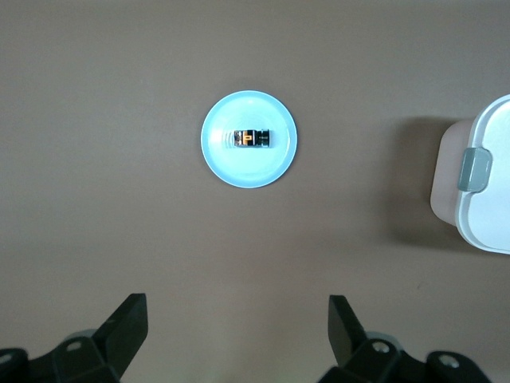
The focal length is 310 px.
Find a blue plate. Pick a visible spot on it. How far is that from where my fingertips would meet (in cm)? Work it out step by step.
Where the fingertips would meet: pixel (238, 311), depth ≈ 16.4 cm
Blue plate: pixel (247, 109), depth ≈ 59.8 cm
Ahead = object depth - fingertip depth = 59.8 - 16.4 = 43.4 cm
Right of the fingertips ≈ -0.9 cm
Down from the fingertips ≈ -22.7 cm
Straight-line distance = √(ahead² + right² + down²) = √(43.4² + (-0.9)² + (-22.7)²) = 49.0 cm
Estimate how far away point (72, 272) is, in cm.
66.1
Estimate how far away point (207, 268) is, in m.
0.648
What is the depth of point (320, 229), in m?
0.629
